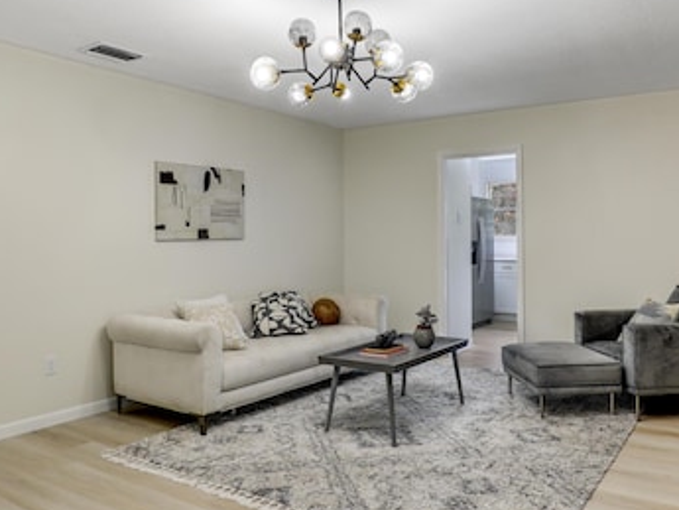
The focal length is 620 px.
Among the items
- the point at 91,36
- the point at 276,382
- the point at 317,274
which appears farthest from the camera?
the point at 317,274

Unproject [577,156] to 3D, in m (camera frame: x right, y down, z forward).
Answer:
(2.11, -0.87, 5.40)

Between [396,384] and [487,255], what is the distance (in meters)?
3.83

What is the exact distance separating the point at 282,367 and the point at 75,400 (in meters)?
1.37

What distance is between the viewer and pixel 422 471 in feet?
10.3

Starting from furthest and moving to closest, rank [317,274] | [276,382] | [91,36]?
[317,274] > [276,382] > [91,36]

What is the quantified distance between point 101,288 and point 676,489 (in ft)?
12.0

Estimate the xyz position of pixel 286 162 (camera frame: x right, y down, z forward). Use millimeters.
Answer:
(-502, -892, 5987)

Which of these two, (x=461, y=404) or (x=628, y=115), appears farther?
(x=628, y=115)

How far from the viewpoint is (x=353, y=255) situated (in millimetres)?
6762

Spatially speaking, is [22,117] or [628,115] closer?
[22,117]

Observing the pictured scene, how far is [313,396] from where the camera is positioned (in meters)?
4.67

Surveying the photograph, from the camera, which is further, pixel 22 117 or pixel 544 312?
pixel 544 312

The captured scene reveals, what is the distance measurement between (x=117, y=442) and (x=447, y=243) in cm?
367

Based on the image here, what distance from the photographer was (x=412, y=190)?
6331 millimetres

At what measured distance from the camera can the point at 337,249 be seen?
672 centimetres

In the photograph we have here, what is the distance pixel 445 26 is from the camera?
347 cm

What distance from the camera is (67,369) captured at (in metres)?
4.23

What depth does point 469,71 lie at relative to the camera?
14.4 ft

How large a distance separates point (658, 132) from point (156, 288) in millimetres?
4213

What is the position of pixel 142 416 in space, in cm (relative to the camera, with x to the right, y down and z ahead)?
(-132, 108, 431)

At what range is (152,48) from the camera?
3.91 metres

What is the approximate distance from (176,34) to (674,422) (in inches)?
151
